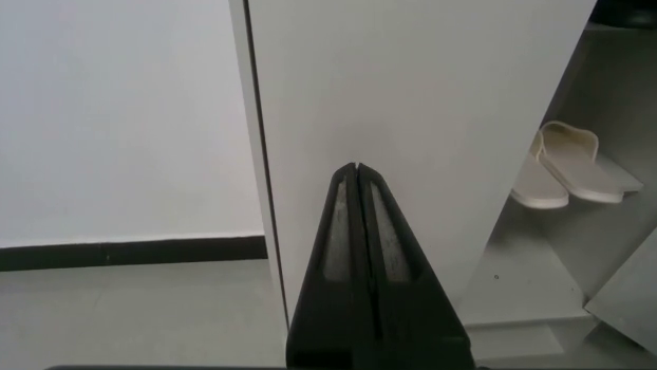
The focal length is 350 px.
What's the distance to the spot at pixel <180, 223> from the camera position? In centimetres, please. approx. 61.0 cm
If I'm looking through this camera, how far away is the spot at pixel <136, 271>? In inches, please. approx. 25.6 in
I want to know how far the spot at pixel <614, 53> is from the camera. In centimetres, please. approx. 43.3 cm
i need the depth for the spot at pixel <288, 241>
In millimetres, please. approx. 311 mm
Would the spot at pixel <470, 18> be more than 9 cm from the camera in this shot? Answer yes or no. yes
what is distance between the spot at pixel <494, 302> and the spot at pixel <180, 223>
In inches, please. approx. 20.6 in
